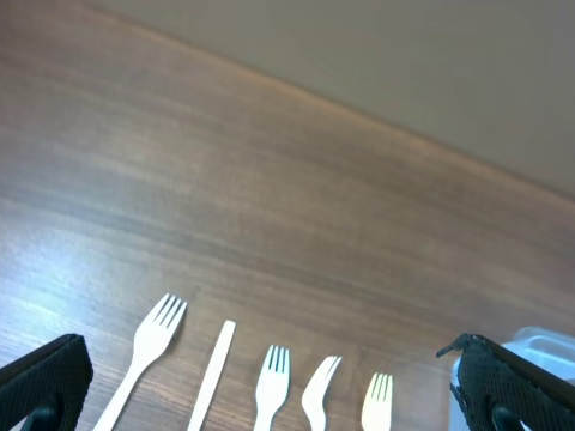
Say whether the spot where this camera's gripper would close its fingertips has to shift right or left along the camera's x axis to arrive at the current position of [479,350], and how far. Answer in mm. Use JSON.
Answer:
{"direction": "right", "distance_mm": 47}

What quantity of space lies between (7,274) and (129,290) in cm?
10.3

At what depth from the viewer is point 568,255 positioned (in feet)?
1.57

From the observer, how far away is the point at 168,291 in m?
0.35

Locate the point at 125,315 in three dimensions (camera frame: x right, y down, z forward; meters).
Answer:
(-0.142, 0.087, 0.335)

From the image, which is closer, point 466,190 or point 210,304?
point 210,304

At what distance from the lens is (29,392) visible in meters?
0.07

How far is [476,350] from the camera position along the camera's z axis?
0.09 meters

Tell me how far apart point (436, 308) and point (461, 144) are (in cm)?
22.1

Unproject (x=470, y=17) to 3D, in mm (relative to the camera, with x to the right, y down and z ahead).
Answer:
(172, -187, 369)

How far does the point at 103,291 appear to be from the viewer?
339 millimetres

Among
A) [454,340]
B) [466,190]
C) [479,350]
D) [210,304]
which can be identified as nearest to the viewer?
[479,350]

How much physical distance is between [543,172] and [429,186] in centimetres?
15.9

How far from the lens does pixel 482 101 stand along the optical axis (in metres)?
0.44

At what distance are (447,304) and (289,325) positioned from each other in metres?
0.17

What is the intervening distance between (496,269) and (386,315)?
0.505 ft

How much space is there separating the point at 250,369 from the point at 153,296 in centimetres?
10.8

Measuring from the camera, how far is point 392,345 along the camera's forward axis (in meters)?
0.38

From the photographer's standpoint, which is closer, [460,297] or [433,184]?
[460,297]

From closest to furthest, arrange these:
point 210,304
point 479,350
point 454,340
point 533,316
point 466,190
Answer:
point 479,350 → point 210,304 → point 454,340 → point 533,316 → point 466,190

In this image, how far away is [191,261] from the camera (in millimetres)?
369

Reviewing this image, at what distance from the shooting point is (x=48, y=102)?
16.03 inches

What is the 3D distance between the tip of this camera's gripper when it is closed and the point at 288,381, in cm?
26.8

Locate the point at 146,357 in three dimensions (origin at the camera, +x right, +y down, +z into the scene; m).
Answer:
(-0.117, 0.117, 0.317)

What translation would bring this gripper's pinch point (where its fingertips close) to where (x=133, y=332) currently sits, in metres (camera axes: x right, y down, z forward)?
(-0.129, 0.067, 0.236)

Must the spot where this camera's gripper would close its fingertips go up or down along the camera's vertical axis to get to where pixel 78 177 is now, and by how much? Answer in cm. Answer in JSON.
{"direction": "up", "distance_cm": 7.1}

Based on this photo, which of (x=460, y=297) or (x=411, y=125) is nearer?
(x=460, y=297)
